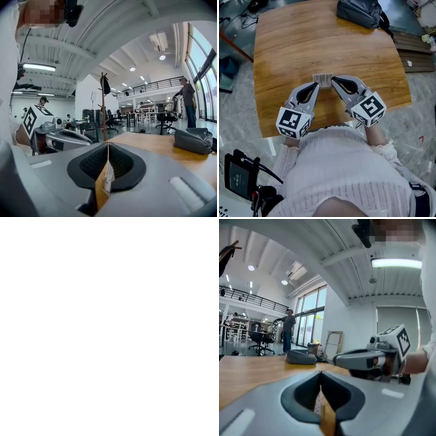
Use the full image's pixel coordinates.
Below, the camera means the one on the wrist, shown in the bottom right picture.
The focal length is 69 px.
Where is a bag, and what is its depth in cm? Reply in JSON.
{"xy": [301, 357], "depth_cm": 64.9}
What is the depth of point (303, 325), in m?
4.836
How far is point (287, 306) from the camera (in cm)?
587.5
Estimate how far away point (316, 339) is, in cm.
400.4
